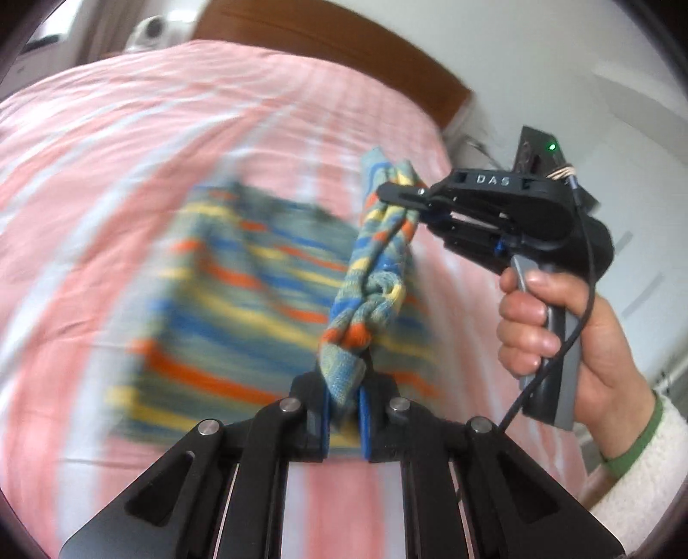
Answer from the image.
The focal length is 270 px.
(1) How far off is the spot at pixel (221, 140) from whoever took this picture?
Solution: 30.4 cm
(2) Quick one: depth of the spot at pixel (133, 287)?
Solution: 13.7 cm
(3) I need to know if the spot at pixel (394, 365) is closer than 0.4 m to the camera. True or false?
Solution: true
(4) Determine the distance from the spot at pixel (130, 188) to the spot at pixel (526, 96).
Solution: 221.9 cm
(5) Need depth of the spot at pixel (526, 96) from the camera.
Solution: 117.7 cm
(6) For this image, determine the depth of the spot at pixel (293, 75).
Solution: 93.3 cm
